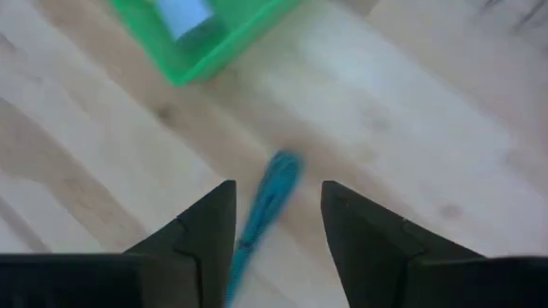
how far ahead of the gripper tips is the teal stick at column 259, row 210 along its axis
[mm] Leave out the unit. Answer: 125
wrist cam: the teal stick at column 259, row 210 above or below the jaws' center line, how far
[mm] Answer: 91 down
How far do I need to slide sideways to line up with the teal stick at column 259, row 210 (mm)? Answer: 4 left
